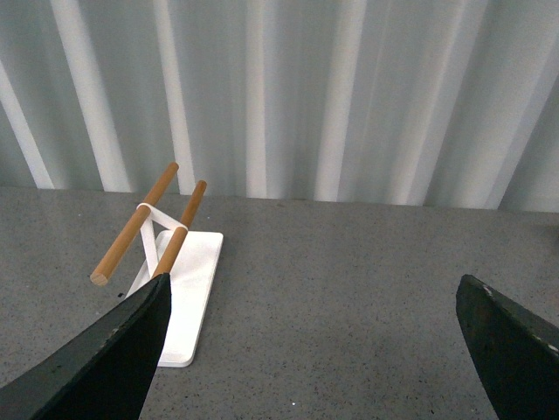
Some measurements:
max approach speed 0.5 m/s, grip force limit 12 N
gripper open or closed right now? Open, nothing between the fingers.
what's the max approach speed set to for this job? The max approach speed is 0.5 m/s.
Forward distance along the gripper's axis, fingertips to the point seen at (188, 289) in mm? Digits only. 281
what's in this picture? A white flat base with a white bracket and two brown rods sits on a dark grey surface in front of a pale grey curtain, with two dark gripper fingers at the lower edges.
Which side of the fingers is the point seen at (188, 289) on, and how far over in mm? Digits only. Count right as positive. -132
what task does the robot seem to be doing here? It's not clear, but it may be approaching the item on the dark surface, with nothing gripped yet.
